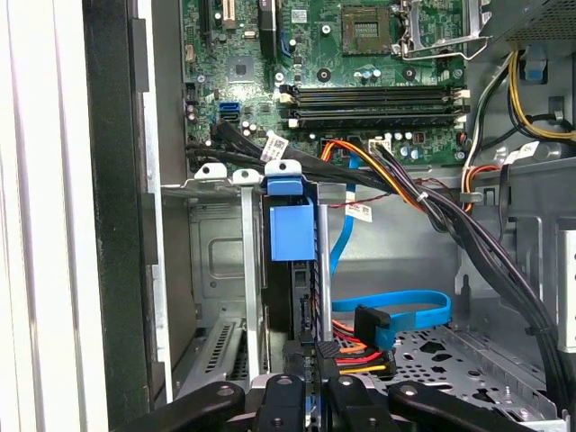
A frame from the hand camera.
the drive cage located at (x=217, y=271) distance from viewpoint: 0.323 metres
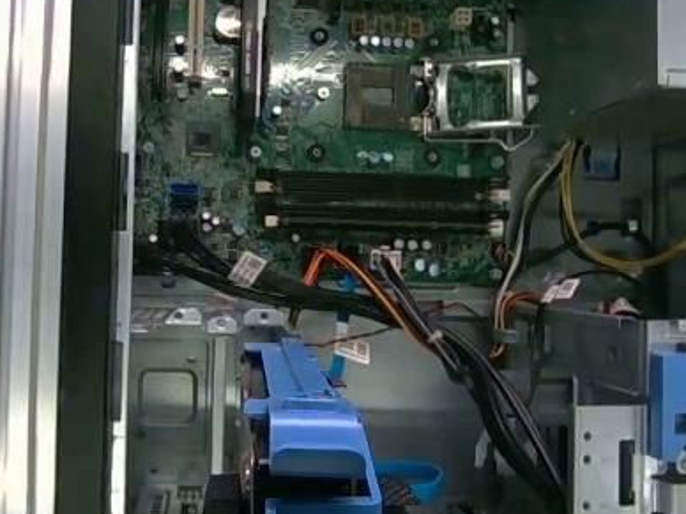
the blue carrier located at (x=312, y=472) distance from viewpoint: 0.124 metres
